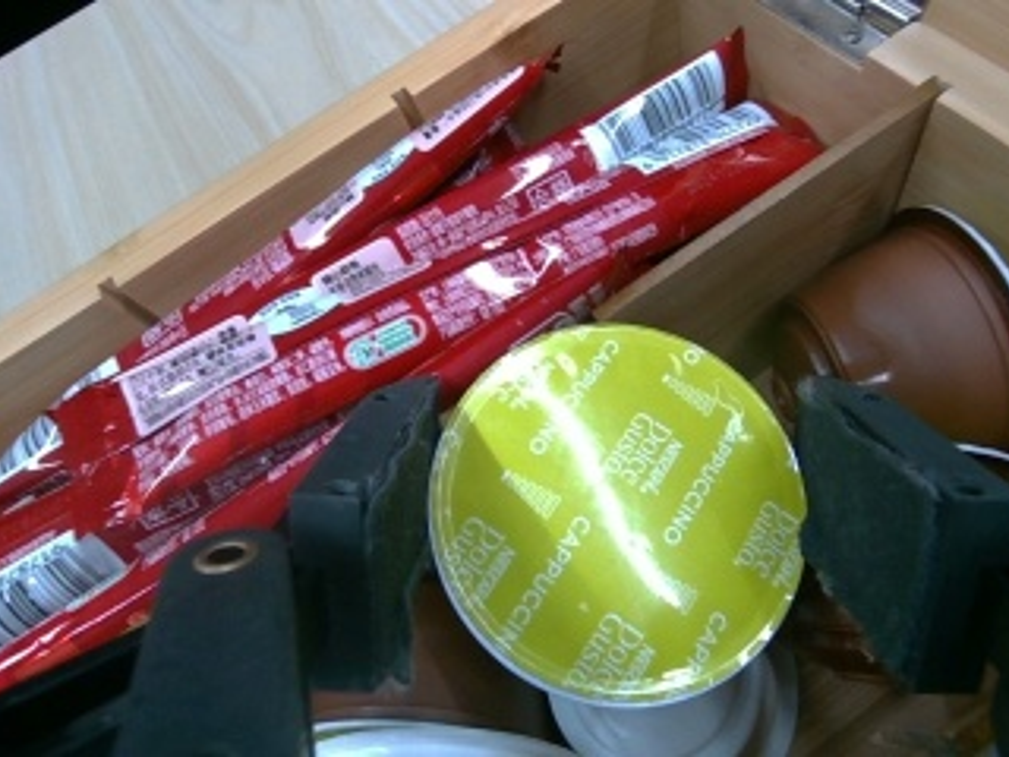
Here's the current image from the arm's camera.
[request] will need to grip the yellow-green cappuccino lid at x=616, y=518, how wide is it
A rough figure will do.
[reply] 5cm
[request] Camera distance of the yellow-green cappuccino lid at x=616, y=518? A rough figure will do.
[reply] 8cm
